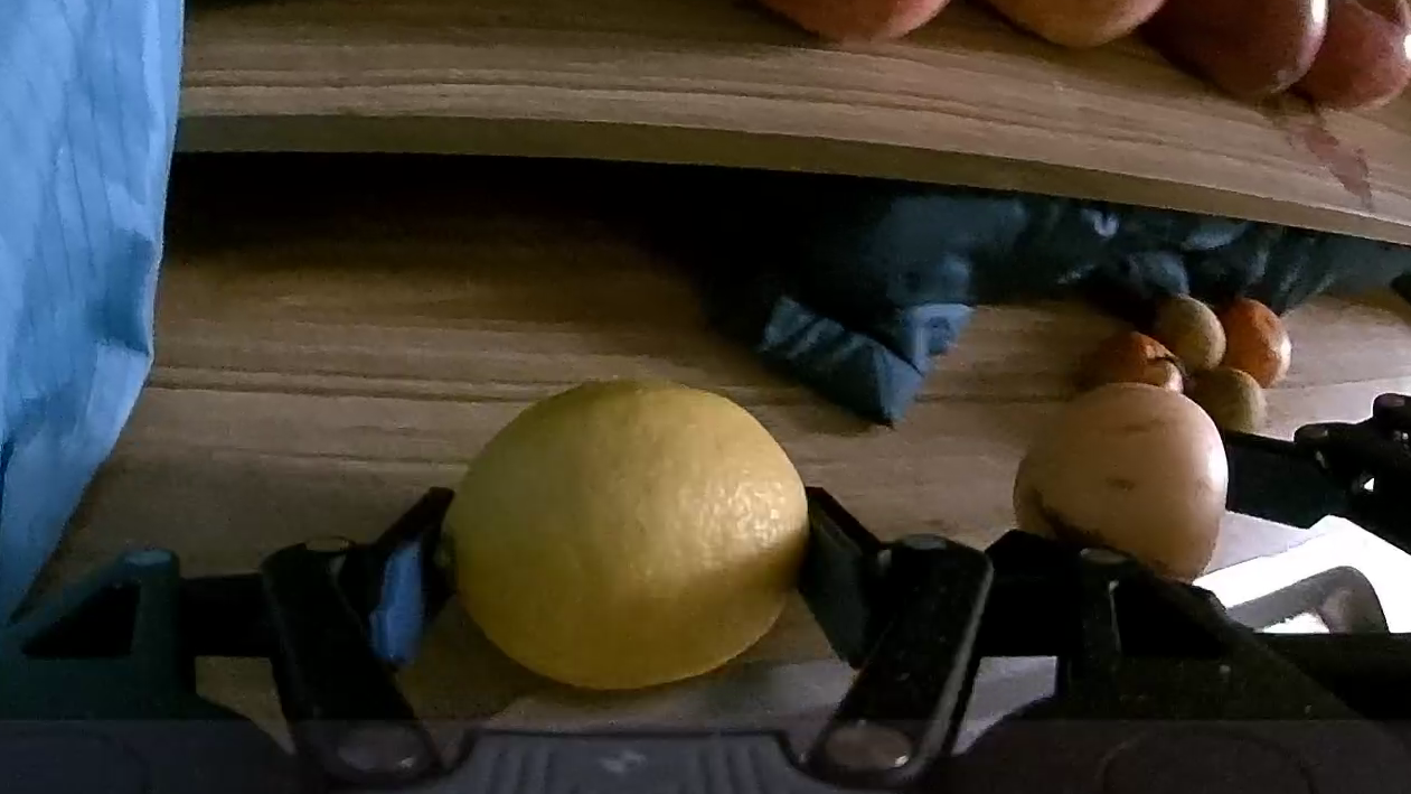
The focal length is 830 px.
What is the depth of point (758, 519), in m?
0.12
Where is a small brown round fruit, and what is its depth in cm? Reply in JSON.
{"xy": [1186, 324], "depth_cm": 21.9}
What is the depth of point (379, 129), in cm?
16.3
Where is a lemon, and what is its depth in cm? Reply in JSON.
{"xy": [627, 532], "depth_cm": 11.5}
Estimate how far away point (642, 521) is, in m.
0.12
